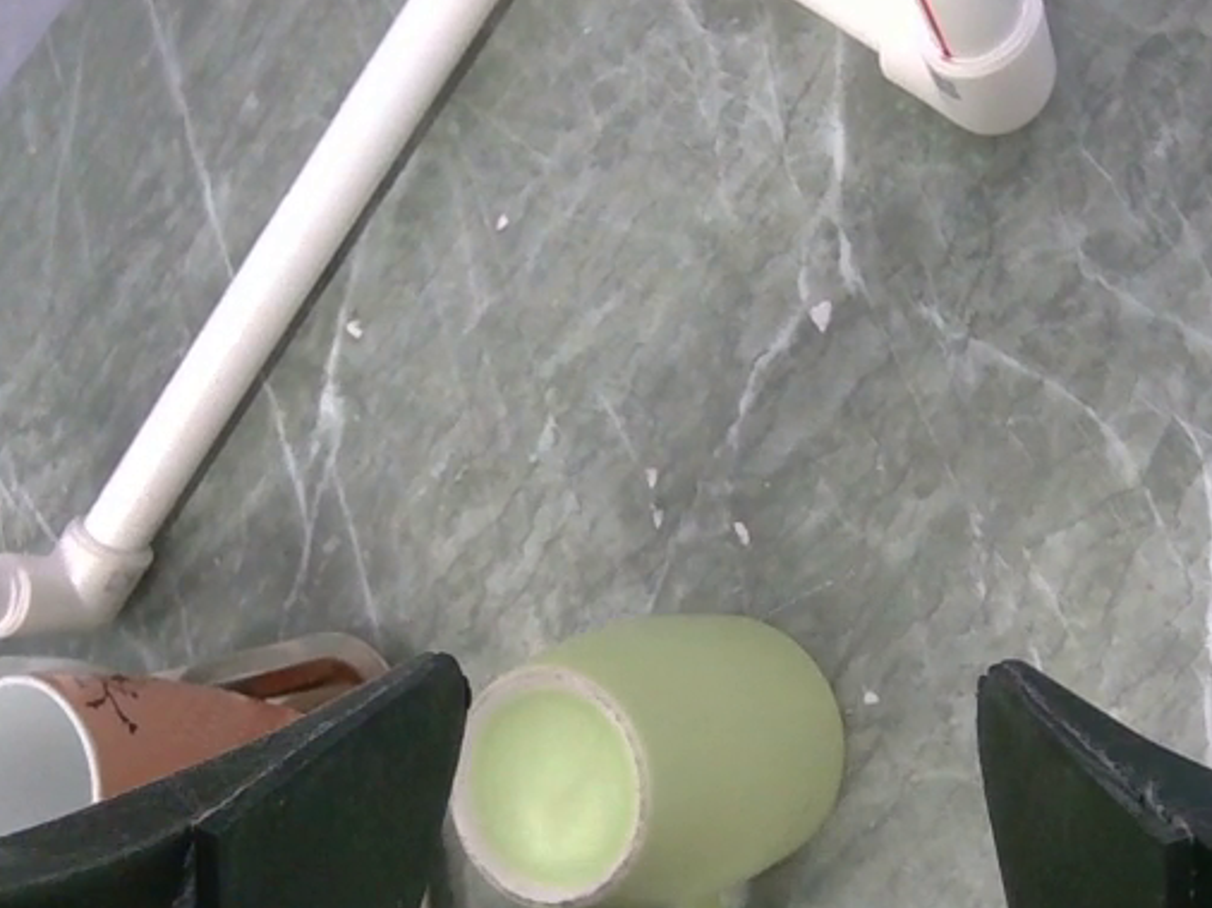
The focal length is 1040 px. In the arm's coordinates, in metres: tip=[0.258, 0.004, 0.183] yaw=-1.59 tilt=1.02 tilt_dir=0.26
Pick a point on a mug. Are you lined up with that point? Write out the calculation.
Mug: pixel (652, 760)
Going straight down, the gripper lands at: (985, 662)
Gap right in the picture ≈ -0.057 m
Gap up in the picture ≈ -0.021 m
Picture right, in the arm's axes = (cos(yaw), sin(yaw)) = (cos(-1.59), sin(-1.59)) = (-0.019, -1.000)
Picture up, in the arm's axes = (-sin(yaw), cos(yaw)) = (1.000, -0.019)
Move = gap right × picture right + gap up × picture up = -0.057 × (-0.019, -1.000) + (-0.021) × (1.000, -0.019) = (-0.020, 0.057) m
New position = tip + move = (0.258, 0.004) + (-0.020, 0.057) = (0.238, 0.061) m
Distance to move = √((-0.020)² + 0.057²) = 0.060 m
Lined up (within 0.02 m)? 0.060 ≥ 0.02, so no
